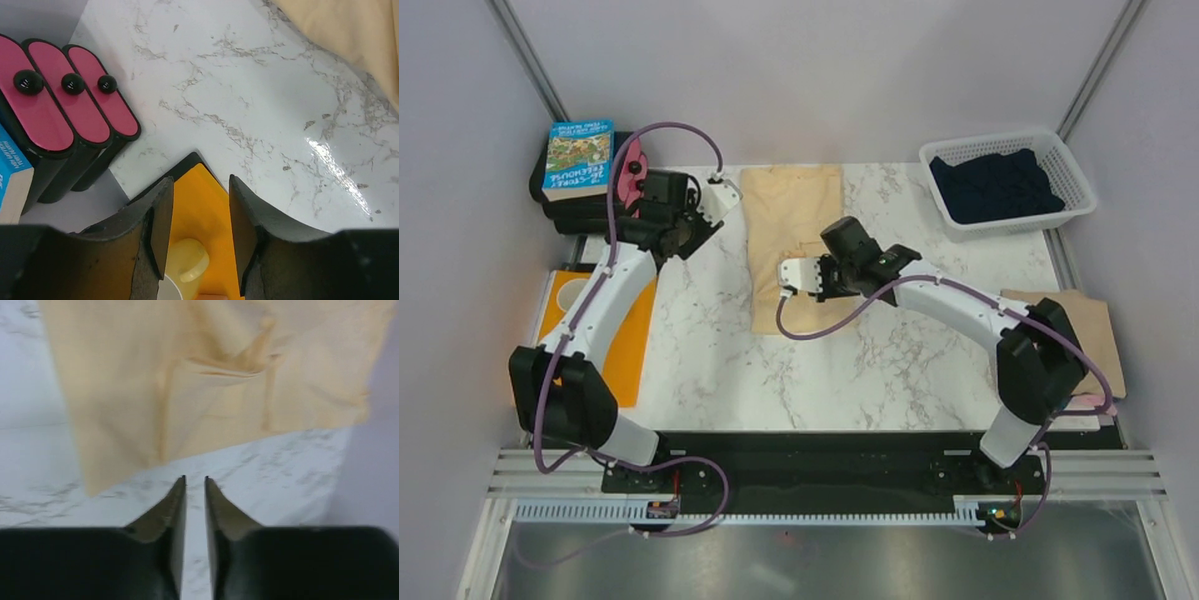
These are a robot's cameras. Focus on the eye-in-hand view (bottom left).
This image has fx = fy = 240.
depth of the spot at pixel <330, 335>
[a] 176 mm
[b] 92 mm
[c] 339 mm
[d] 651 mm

[c]

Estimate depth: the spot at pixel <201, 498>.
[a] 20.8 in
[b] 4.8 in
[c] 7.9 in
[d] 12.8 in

[d]

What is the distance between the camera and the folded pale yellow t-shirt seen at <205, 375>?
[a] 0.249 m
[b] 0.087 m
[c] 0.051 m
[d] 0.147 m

[a]

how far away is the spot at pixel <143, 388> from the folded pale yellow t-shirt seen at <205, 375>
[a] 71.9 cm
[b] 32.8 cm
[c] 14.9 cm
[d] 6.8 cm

[d]

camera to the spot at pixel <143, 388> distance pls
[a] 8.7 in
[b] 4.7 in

[a]

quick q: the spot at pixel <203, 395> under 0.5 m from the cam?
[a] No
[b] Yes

[b]

